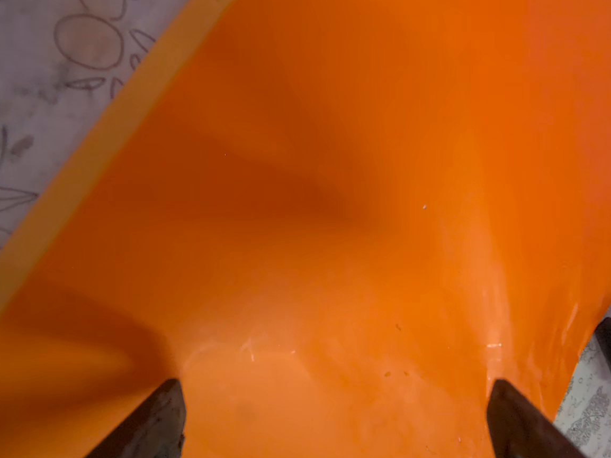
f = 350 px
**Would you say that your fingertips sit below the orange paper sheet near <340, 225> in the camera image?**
Yes.

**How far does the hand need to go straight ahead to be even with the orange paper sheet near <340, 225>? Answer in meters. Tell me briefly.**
The orange paper sheet near <340, 225>: 0.042 metres.

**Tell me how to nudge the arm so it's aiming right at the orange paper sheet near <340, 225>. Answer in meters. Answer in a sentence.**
Jog 0.002 metres right and 0.024 metres up.

